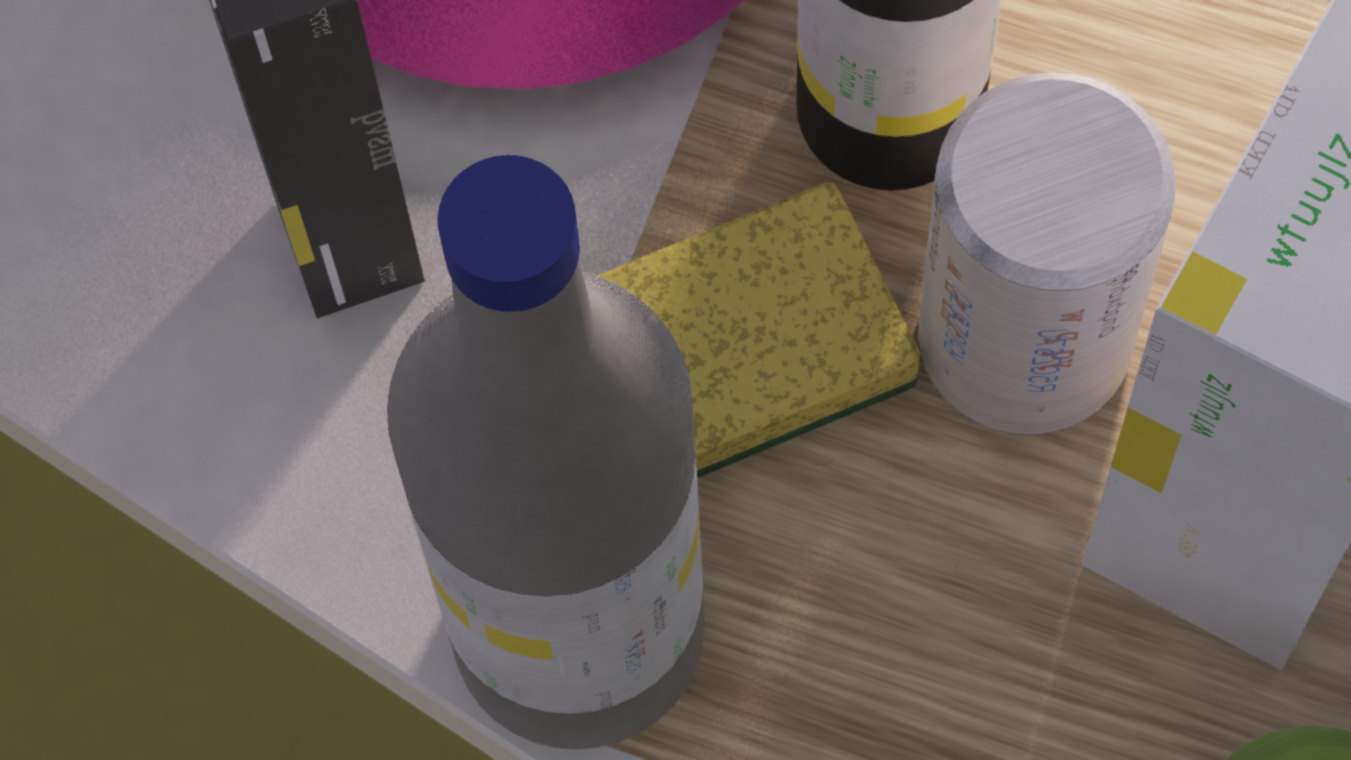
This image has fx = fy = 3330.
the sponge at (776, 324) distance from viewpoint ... 1.008 metres.
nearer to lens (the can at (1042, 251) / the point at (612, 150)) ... The can at (1042, 251).
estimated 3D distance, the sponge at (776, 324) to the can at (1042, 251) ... 0.123 metres.
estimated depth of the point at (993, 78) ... 1.063 metres.
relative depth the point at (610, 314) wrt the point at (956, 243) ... -0.124 metres.
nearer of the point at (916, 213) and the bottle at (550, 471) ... The bottle at (550, 471).
